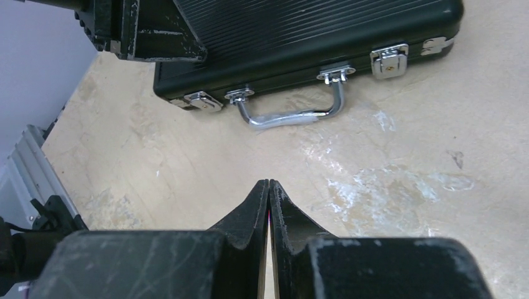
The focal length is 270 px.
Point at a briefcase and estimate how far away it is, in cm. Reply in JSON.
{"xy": [283, 45], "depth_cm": 24.0}
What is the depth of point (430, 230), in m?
0.218
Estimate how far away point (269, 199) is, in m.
0.111
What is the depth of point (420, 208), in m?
0.224
